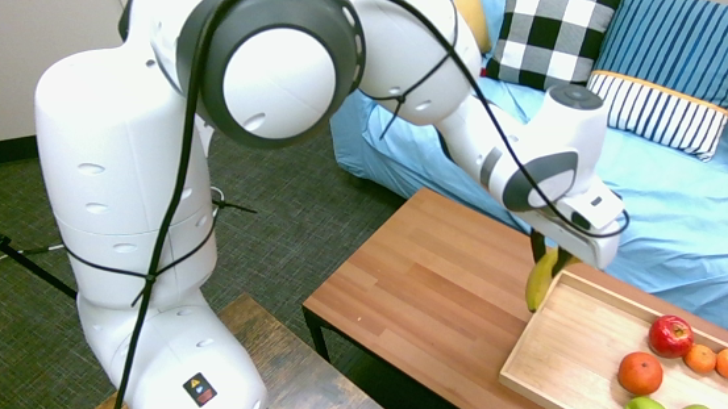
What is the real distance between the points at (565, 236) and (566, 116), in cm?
22.3
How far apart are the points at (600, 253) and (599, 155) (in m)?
0.14
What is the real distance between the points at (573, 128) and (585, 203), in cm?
13.1
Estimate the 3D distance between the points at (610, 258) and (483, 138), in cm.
26.8
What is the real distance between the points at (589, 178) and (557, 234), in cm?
12.6
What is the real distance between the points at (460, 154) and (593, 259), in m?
0.26
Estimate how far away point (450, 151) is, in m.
0.74
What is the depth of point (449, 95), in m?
0.48
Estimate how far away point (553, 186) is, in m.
0.66
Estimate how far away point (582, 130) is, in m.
0.65
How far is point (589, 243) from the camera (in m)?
0.77
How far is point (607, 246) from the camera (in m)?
0.75
